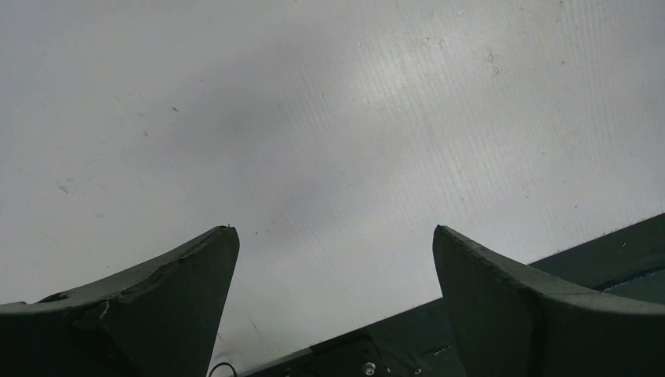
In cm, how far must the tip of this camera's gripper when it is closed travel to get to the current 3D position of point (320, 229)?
17.8

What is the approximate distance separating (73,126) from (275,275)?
22.7 cm

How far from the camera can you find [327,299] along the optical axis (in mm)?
347

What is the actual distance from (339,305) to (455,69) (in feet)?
0.820

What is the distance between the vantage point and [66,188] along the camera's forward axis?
1.024 feet

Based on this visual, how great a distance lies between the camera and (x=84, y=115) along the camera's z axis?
0.293 metres

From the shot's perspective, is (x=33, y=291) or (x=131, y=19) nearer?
(x=131, y=19)

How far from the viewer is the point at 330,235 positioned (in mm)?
326

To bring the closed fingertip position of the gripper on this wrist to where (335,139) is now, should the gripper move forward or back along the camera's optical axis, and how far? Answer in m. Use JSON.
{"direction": "forward", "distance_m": 0.150}

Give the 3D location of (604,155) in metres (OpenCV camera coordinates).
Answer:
(0.238, -0.023, 0.305)

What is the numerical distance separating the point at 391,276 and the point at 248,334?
6.55 inches

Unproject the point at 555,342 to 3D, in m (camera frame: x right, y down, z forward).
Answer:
(0.041, 0.031, 0.065)

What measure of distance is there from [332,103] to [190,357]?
0.228m

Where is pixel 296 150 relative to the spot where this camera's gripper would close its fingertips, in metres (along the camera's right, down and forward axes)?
(-0.038, -0.047, 0.153)

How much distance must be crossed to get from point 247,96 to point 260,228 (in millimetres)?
122

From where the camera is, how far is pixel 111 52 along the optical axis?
0.278m

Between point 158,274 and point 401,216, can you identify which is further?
point 401,216

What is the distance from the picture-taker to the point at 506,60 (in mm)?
282

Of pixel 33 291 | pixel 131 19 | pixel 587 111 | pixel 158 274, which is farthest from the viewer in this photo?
pixel 33 291

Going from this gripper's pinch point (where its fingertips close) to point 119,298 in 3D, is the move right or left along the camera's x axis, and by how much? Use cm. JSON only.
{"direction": "left", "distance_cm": 4.5}

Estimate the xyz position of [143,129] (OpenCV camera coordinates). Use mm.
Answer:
(-175, -46, 296)

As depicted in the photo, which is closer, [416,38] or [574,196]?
[416,38]

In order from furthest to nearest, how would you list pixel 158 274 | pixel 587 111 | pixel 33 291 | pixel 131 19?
1. pixel 33 291
2. pixel 587 111
3. pixel 131 19
4. pixel 158 274

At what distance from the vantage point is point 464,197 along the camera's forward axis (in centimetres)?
31.6

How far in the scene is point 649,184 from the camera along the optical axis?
313 mm

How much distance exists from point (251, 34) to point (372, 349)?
1.084ft

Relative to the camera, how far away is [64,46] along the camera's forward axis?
27.7 centimetres
